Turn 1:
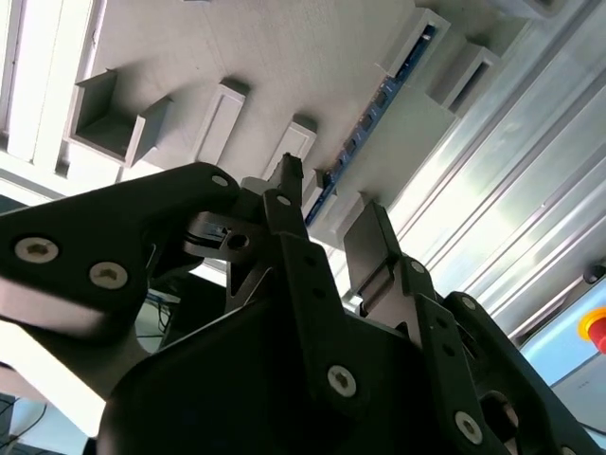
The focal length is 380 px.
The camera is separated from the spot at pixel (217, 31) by 0.207 meters.
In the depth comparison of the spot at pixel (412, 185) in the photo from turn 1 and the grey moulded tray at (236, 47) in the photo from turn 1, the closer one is the grey moulded tray at (236, 47) in the photo from turn 1.
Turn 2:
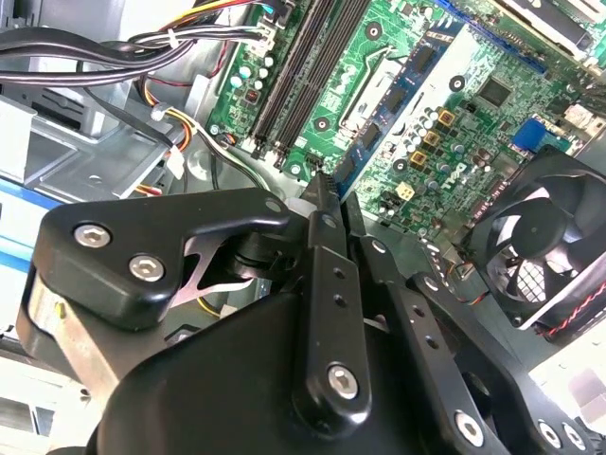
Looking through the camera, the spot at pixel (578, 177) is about 0.222 meters away.
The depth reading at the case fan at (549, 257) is 0.218 meters.
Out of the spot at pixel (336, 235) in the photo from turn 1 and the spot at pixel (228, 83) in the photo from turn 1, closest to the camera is the spot at pixel (228, 83) in the photo from turn 1.
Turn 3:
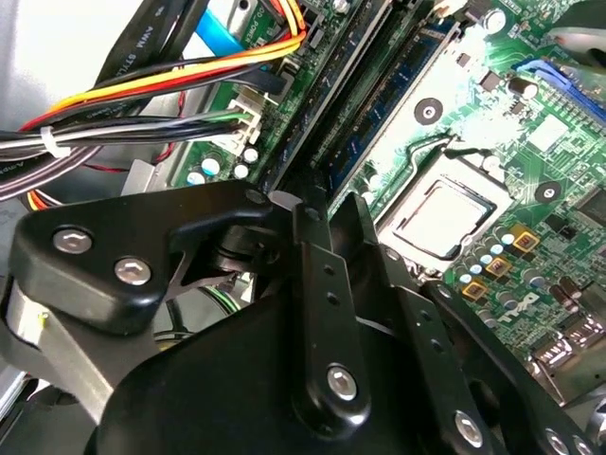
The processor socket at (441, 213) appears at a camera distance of 0.177 meters.
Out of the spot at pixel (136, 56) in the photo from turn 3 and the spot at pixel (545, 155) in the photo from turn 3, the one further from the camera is the spot at pixel (545, 155) in the photo from turn 3.
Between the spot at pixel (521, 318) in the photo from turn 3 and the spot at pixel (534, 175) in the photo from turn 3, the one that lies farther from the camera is the spot at pixel (521, 318) in the photo from turn 3.
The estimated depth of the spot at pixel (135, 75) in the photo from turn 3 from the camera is 0.100 meters.
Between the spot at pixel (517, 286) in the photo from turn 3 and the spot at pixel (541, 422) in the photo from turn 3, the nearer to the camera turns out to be the spot at pixel (541, 422) in the photo from turn 3.
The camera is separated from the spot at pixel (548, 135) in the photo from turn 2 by 0.285 meters.
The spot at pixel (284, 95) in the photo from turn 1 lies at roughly 0.225 meters from the camera.
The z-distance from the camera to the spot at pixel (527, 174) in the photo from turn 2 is 0.258 meters.
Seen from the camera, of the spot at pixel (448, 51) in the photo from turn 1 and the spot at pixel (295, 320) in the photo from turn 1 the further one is the spot at pixel (448, 51) in the photo from turn 1.
